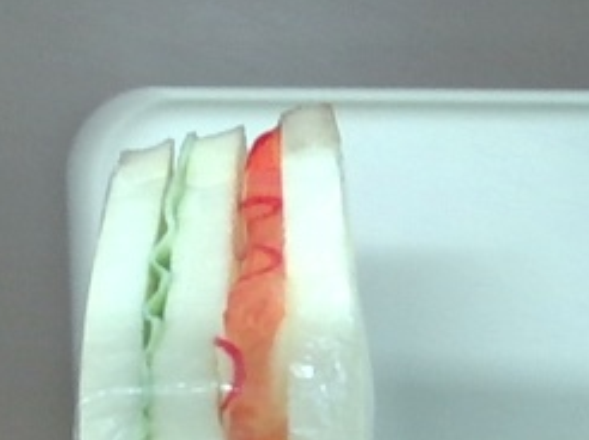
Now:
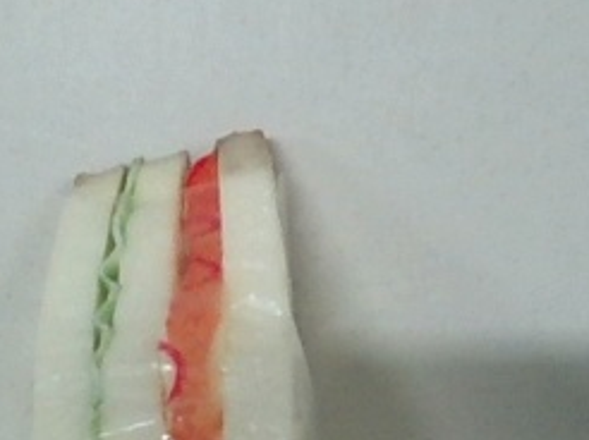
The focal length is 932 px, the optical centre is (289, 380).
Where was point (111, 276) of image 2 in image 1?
moved
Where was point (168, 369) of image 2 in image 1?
moved
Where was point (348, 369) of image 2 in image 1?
out of view
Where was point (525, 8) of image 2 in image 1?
out of view
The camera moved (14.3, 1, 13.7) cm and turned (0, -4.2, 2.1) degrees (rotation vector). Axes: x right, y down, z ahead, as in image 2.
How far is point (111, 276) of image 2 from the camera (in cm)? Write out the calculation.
Same point in image 1: it moved, so can't triangulate
Depth by eye ~ 17.9 cm
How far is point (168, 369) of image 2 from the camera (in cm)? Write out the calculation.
Same point in image 1: it moved, so can't triangulate
Depth by eye ~ 16.6 cm
